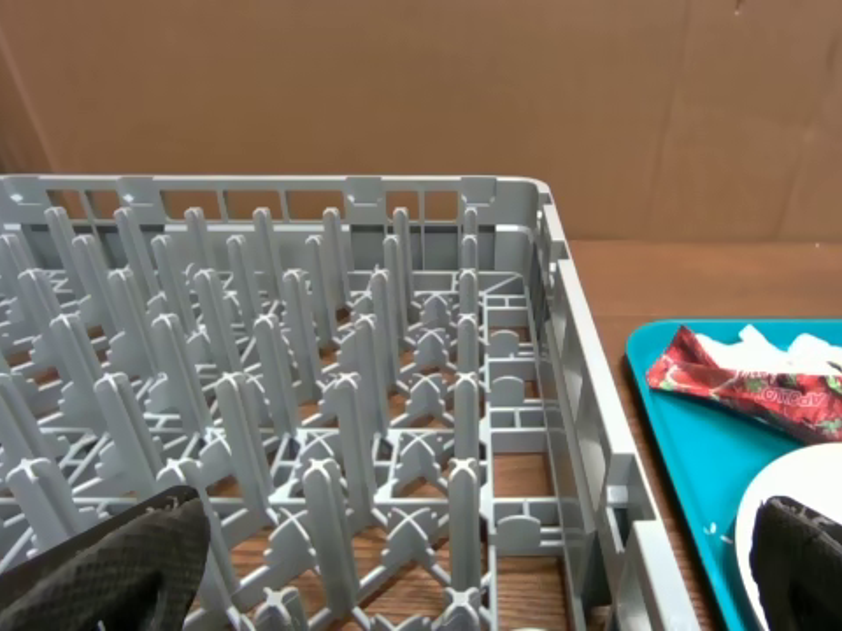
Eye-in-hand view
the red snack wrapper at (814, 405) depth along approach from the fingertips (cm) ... 19.8
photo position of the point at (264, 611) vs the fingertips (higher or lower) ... lower
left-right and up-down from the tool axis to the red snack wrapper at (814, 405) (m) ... right 0.191 and down 0.115
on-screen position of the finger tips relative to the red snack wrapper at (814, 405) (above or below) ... below
